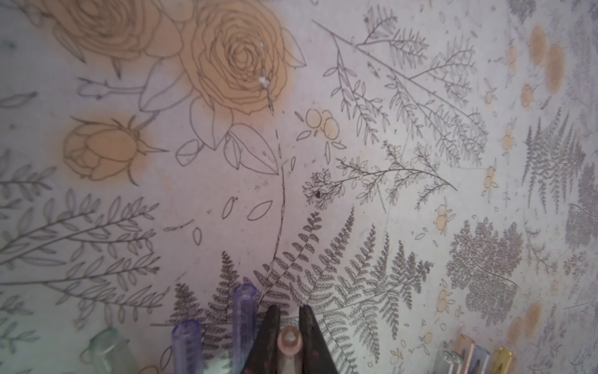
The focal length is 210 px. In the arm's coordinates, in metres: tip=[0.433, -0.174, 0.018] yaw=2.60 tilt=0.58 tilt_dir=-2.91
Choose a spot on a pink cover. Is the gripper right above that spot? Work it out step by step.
Pink cover: pixel (289, 338)
Spot straight below the gripper: (287, 306)
Gap right in the image ≈ -0.010 m
Gap up in the image ≈ 0.005 m, ignoring height (the point only appears below the landing spot because of the viewpoint)
Image right, in the arm's axes = (cos(yaw), sin(yaw)) = (cos(2.60), sin(2.60)) = (-0.857, 0.516)
Image up, in the arm's axes = (-sin(yaw), cos(yaw)) = (-0.516, -0.857)
Move = gap right · image right + gap up · image up = -0.010 · (-0.857, 0.516) + 0.005 · (-0.516, -0.857) = (0.006, -0.009) m
Target = tip + move = (0.433, -0.174) + (0.006, -0.009) = (0.439, -0.183) m
Distance to move = √(0.006² + (-0.009)²) = 0.011 m
Lined up (within 0.02 m)? 0.011 < 0.02, so yes
